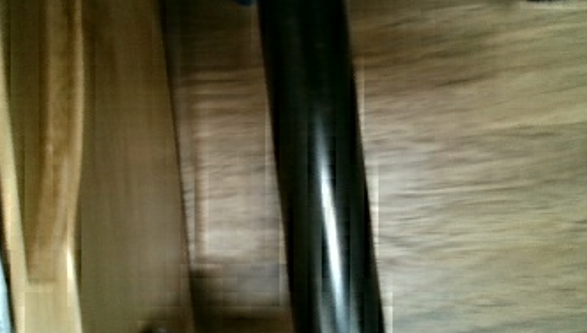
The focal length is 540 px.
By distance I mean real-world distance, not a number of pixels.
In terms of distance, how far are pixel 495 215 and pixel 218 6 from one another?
4.91 inches

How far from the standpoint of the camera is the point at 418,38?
7.71 inches

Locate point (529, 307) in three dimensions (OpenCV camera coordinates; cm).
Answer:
(8.3, 4.9, 19.6)

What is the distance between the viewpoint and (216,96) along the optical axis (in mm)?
198

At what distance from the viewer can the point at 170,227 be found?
0.576 ft

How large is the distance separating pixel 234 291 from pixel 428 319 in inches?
2.75

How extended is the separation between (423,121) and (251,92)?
6.3 cm

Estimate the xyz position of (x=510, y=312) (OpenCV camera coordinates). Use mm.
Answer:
(76, 51, 197)

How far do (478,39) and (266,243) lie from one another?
105mm

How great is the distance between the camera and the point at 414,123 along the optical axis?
19.6cm

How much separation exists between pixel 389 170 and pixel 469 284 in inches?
1.91

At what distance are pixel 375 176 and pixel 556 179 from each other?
0.063 meters

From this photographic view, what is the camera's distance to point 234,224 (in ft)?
0.651

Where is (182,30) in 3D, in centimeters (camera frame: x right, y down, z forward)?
(-4.1, -5.0, 19.8)

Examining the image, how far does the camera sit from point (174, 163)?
188 millimetres

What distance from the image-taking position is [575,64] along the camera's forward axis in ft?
0.638

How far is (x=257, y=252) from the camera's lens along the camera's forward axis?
198 mm

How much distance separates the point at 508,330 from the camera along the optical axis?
0.645ft
